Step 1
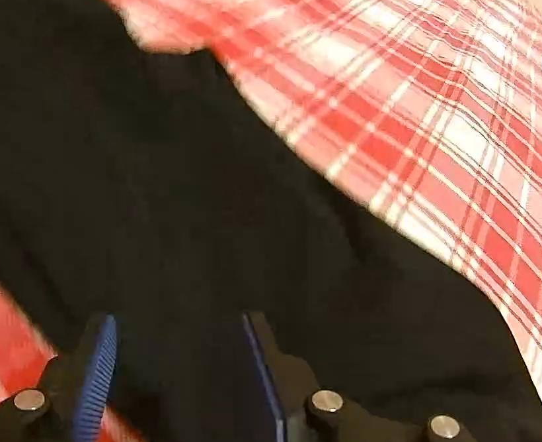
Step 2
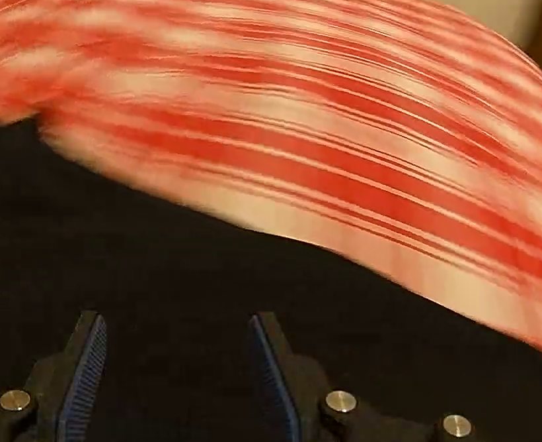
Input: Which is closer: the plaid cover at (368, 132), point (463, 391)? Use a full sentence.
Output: Looking at the plaid cover at (368, 132) and point (463, 391), what sits nearer the lens is point (463, 391).
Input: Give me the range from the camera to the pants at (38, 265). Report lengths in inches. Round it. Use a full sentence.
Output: The camera depth at the pants at (38, 265) is 8 inches.
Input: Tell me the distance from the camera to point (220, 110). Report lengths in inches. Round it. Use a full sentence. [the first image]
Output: The z-distance from the camera to point (220, 110) is 11 inches.
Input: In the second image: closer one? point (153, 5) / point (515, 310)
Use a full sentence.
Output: Checking point (153, 5) against point (515, 310), the one with less depth is point (515, 310).
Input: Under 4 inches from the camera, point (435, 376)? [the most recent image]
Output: No
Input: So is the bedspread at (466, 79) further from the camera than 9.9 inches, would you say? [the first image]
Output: Yes
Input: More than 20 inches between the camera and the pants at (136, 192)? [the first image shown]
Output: No
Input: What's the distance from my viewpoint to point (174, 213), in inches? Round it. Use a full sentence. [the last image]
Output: The distance between the lens and point (174, 213) is 10 inches.
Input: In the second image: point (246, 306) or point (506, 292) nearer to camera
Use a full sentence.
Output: In the depth comparison of point (246, 306) and point (506, 292), the closer one is point (246, 306).
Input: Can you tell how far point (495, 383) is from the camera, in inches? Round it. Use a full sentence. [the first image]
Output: Along the camera's viewing axis, point (495, 383) is 9 inches out.
